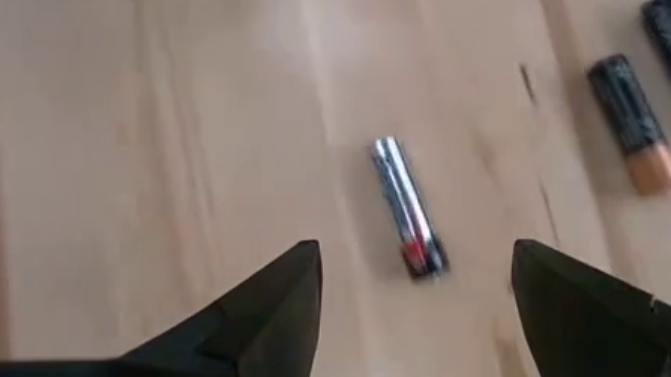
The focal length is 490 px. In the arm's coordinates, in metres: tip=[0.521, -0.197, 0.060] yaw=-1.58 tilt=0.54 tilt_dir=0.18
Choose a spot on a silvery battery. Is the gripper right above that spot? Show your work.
Silvery battery: at (410, 206)
Going straight down, the gripper lands at: (429, 259)
Error right in the picture ≈ -0.006 m
Error up in the picture ≈ 0.017 m
Picture right, in the arm's axes = (cos(yaw), sin(yaw)) = (cos(-1.58), sin(-1.58)) = (-0.009, -1.000)
Picture up, in the arm's axes = (-sin(yaw), cos(yaw)) = (1.000, -0.009)
Move = error right * picture right + error up * picture up = -0.006 * (-0.009, -1.000) + 0.017 * (1.000, -0.009) = (0.017, 0.006) m
Target = tip + move = (0.521, -0.197) + (0.017, 0.006) = (0.538, -0.191) m
Distance to move = sqrt(0.017^2 + 0.006^2) = 0.018 m
Lined up (within 0.02 m)? 0.018 < 0.02, so yes
